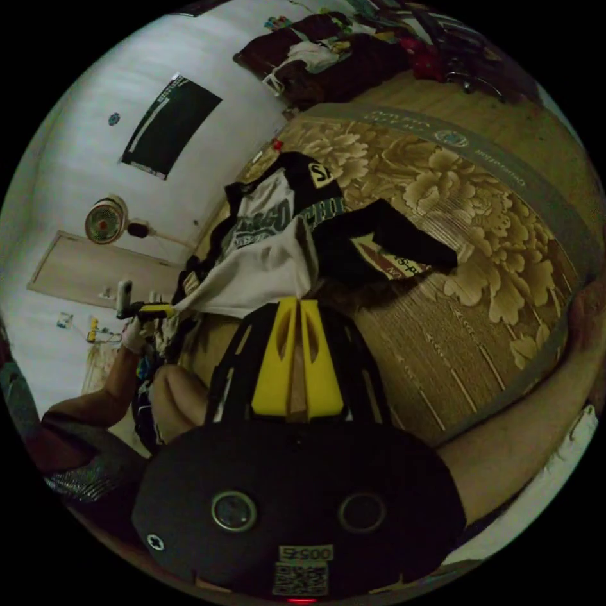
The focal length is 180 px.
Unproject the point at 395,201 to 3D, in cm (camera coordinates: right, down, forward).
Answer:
(16.2, -17.9, 26.3)

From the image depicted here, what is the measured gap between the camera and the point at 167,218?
192.9cm

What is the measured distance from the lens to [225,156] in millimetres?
1672

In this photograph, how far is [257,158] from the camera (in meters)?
0.622

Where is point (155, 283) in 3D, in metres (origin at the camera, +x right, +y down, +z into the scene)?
(-2.155, -0.287, 2.092)

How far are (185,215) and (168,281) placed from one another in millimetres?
1018

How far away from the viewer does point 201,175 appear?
67.83 inches

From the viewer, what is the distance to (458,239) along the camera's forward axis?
0.650 feet

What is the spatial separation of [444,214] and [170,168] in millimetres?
2664

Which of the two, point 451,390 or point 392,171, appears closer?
point 451,390

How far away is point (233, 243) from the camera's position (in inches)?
21.34

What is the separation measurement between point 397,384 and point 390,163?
0.403 m

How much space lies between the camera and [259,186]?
51.3cm

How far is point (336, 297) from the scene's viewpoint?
1.025 feet

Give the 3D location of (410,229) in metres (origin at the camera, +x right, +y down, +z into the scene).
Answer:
(0.167, -0.115, 0.236)

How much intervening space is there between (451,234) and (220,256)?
63.2 centimetres

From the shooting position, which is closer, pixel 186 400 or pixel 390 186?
pixel 390 186

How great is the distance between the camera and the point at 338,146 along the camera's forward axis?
14.23 inches

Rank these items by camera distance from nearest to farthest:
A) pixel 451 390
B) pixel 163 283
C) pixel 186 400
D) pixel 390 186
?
1. pixel 451 390
2. pixel 390 186
3. pixel 186 400
4. pixel 163 283

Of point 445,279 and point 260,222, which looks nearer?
point 445,279

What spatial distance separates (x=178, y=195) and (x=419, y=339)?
9.155 feet

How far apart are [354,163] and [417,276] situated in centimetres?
29.3

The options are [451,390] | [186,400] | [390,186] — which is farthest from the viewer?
[186,400]
